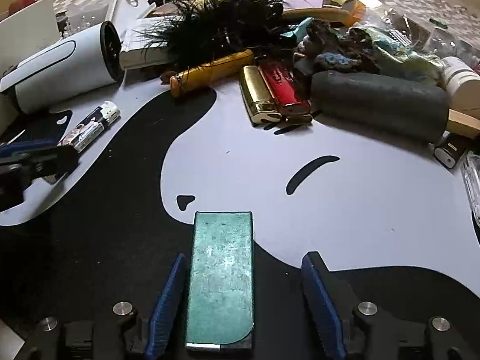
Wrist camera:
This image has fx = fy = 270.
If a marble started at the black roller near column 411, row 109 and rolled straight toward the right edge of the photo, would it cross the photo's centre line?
no
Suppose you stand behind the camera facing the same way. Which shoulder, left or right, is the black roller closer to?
right
